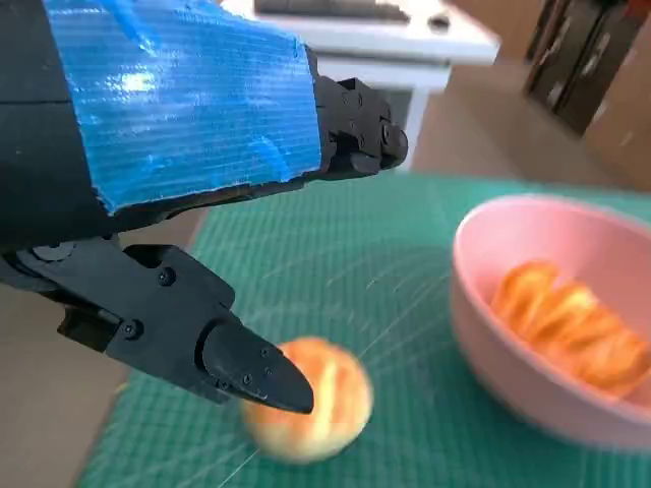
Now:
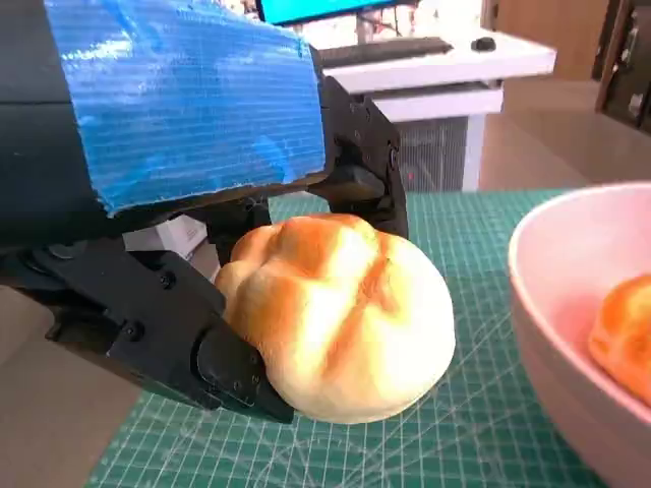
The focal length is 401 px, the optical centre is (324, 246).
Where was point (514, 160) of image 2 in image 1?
[447, 131]
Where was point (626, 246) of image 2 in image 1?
[525, 240]
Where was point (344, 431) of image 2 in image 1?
hidden
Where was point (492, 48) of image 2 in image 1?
[447, 28]
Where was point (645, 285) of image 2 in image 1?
[532, 269]
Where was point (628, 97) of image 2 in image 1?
[550, 84]
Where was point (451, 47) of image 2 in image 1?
[409, 18]
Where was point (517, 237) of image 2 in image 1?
[461, 230]
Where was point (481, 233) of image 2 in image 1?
[422, 211]
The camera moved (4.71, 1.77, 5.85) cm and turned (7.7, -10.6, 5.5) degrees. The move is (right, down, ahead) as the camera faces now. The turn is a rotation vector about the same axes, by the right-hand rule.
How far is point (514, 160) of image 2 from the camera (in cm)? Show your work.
Match in image 1: (447, 131)
Lens distortion: small
Corrected for the turn = (447, 131) rotated by (-7.7, 10.6, -5.5) degrees = (519, 166)
Parallax in y = 166 − 160 = 6 px, too small to triangulate
Estimated depth ≈ 214.9 cm
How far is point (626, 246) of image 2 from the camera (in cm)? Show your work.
Match in image 1: (525, 240)
Lens distortion: small
Corrected for the turn = (525, 240) rotated by (-7.7, 10.6, -5.5) degrees = (631, 271)
Parallax in y = 271 − 246 = 25 px
Pixels from centre = 271 − 246 = 25 px
Depth = (focal length × move down − pixels from centre × move ahead) ÷ parallax = (401 × 1.77 − 25 × 5.85) ÷ 25 = (709.77 − 146.25) ÷ 25 = 563.52 ÷ 25 = 22.5 cm
